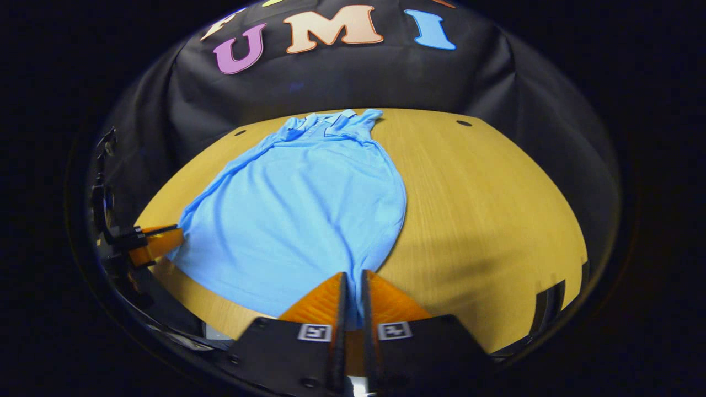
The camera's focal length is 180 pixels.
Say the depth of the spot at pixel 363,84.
about 51.0 cm
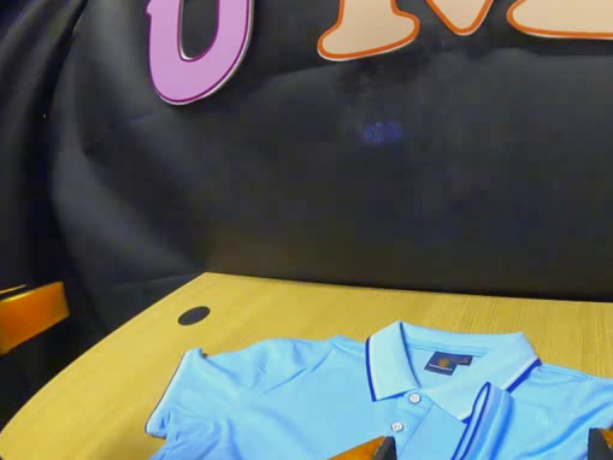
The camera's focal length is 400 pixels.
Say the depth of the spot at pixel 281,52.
about 44.3 cm
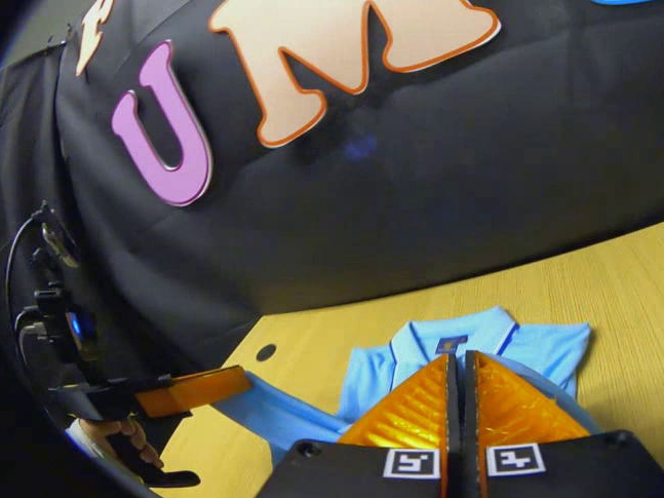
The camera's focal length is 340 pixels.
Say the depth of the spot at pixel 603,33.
about 19.1 cm
